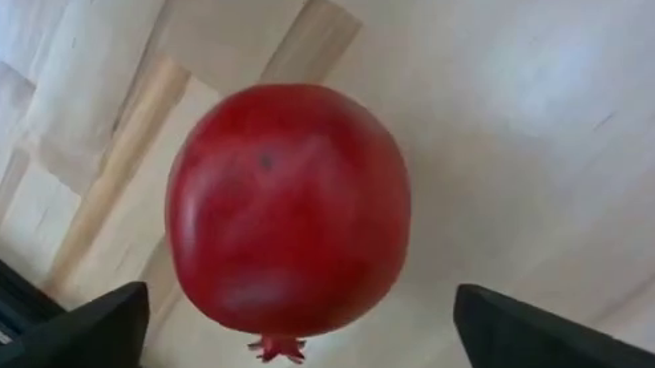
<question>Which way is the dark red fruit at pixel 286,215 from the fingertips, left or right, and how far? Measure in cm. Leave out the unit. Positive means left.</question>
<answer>+0.5</answer>
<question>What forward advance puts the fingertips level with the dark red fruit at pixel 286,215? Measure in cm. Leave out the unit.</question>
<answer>0.5</answer>
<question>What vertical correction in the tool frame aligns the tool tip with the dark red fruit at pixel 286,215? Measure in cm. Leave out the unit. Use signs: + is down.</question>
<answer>-2.1</answer>
